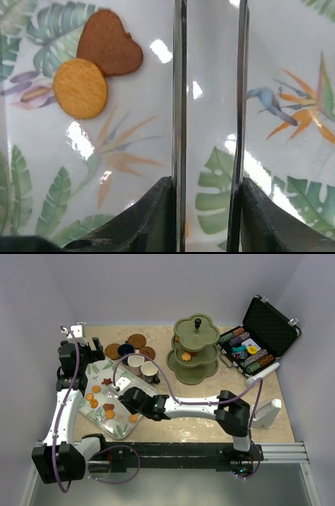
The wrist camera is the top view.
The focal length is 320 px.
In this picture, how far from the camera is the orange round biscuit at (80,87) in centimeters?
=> About 24 cm
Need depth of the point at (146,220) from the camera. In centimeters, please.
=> About 9 cm
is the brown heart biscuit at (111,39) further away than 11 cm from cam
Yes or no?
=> Yes
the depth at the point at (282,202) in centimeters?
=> About 23 cm
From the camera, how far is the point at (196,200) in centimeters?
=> About 24 cm
